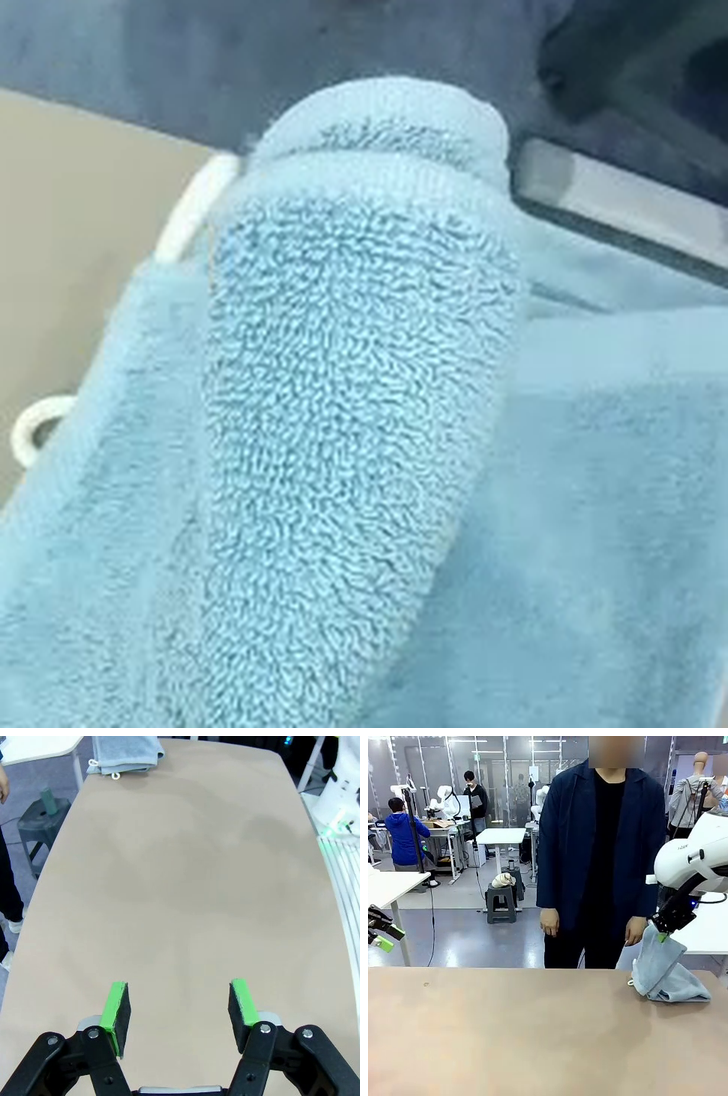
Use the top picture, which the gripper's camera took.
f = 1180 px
From the viewpoint of this photo, the spot at pixel (463, 301) is 14.5 cm away.
In camera coordinates, the pale blue-grey terry towel at (336, 486) has a depth of 14.0 cm.
In this image, the depth of the spot at pixel (332, 648) is roughly 13.7 cm.
The scene depth at the spot at pixel (528, 93) is 124.2 cm.
Given the spot at pixel (359, 297) and the spot at pixel (47, 50), the farther one from the lens is the spot at pixel (47, 50).
The Euclidean distance from the spot at pixel (661, 301) to the pale blue-grey terry towel at (336, 486) measures 21.1 cm.
By my estimate, the spot at pixel (661, 301) is 32.9 cm from the camera.
